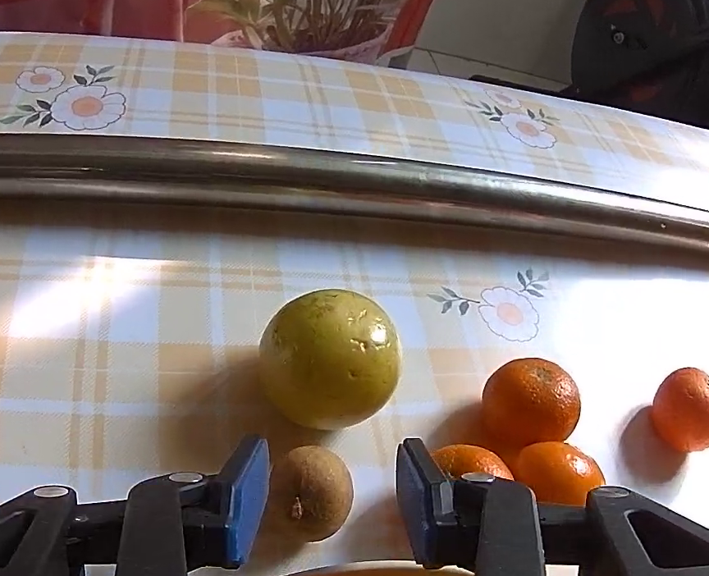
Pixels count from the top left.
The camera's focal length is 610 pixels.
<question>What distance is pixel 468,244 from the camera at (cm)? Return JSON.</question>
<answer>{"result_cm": 29.2}</answer>
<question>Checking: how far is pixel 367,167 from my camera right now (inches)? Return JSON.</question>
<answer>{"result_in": 10.3}</answer>
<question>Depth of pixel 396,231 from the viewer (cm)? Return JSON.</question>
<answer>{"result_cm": 28.3}</answer>
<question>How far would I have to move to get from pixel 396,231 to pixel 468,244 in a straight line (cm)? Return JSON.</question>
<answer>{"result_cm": 3.7}</answer>
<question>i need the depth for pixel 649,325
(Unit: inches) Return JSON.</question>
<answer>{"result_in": 11.7}</answer>
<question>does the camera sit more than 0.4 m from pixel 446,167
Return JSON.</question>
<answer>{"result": false}</answer>
